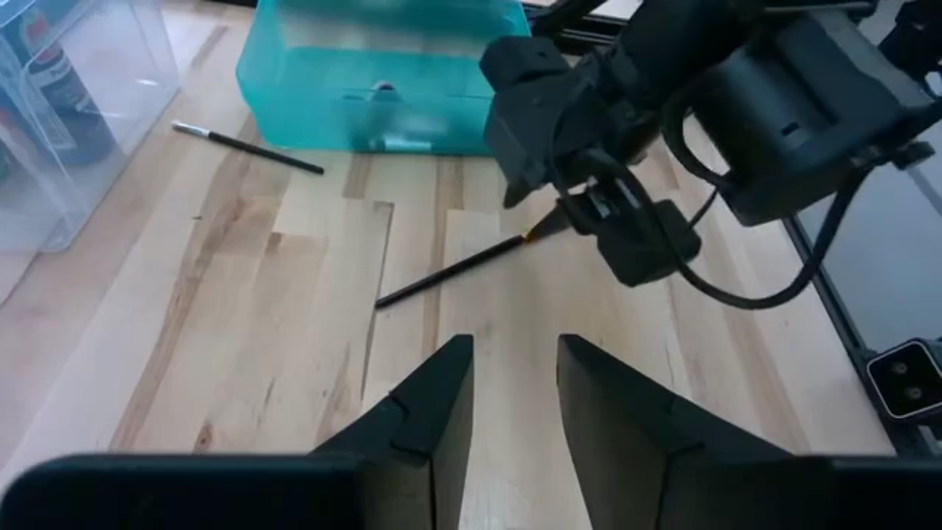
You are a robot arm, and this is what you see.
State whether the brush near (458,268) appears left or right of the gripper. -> left
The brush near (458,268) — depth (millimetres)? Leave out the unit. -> 361
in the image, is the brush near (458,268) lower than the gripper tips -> no
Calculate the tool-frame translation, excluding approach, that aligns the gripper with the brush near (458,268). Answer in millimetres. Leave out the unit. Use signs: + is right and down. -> -24, 67
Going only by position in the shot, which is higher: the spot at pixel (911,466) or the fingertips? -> the fingertips
